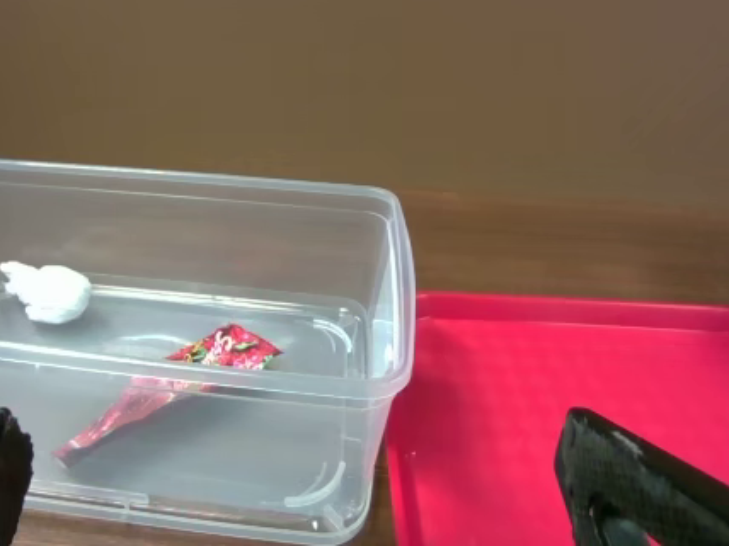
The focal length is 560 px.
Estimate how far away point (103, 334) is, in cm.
38.5
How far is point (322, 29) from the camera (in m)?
0.53
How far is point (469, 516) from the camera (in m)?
0.27
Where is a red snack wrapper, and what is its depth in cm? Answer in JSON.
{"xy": [230, 349], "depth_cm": 35.0}
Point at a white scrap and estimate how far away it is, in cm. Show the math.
Position in the image: (51, 290)
Edges: (41, 321), (46, 265)
Size in pixels = √((46 − 41)² + (321 − 265)²) = 56 px
Actual size ≈ 4.0 cm
Distance = focal length × actual size ÷ size in pixels = 560 × 4.0 ÷ 56 = 40.0 cm
